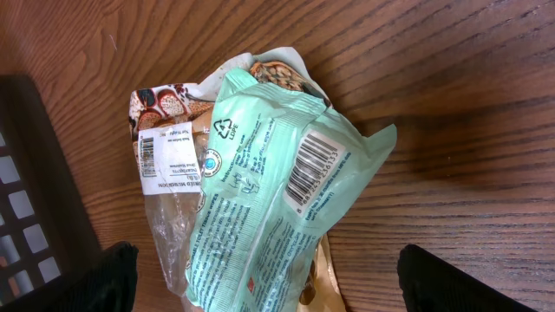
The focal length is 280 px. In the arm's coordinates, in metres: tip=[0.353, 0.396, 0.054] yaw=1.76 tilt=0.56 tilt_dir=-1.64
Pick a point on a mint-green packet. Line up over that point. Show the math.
Mint-green packet: at (277, 191)
Spot straight below the gripper: (289, 241)
Error right in the picture ≈ -0.012 m
Error up in the picture ≈ 0.013 m
Picture right, in the arm's axes = (cos(yaw), sin(yaw)) = (cos(1.76), sin(1.76)) = (-0.188, 0.982)
Picture up, in the arm's axes = (-sin(yaw), cos(yaw)) = (-0.982, -0.188)
Move = error right × picture right + error up × picture up = -0.012 × (-0.188, 0.982) + 0.013 × (-0.982, -0.188) = (-0.011, -0.014) m
Goal = tip + move = (0.353, 0.396) + (-0.011, -0.014) = (0.342, 0.382) m
Length of the move = √((-0.011)² + (-0.014)²) = 0.018 m
Already lined up (within 0.02 m)? 0.018 < 0.02, so yes
